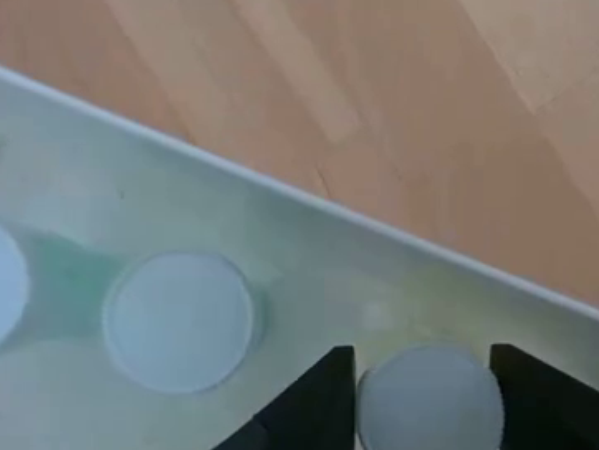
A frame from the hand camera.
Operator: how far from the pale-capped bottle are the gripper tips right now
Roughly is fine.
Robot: 17 mm.
